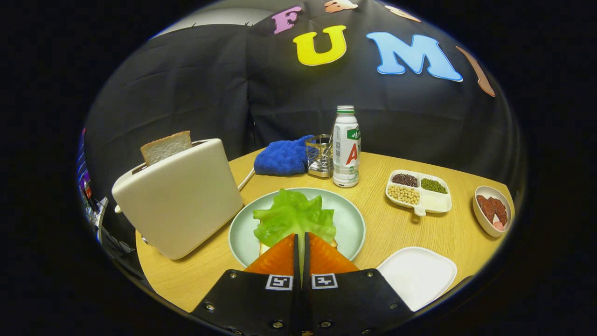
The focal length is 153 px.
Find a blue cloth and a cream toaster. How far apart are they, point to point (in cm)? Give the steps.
Blue cloth: pixel (283, 157), depth ≈ 41.2 cm
Cream toaster: pixel (182, 201), depth ≈ 16.0 cm
Gap in the image plane ≈ 14.8 cm
Depth gap = 41.2 - 16.0 = 25.2 cm
Straight-line distance = √(gap in the image plane² + depth gap²) = √(14.8² + 25.2²) = 29.2 cm
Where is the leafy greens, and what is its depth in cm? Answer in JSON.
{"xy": [293, 217], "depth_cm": 16.7}
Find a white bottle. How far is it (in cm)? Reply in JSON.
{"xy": [347, 147], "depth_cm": 31.2}
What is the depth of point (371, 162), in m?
0.480
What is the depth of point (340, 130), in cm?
30.2
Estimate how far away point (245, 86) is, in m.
0.881
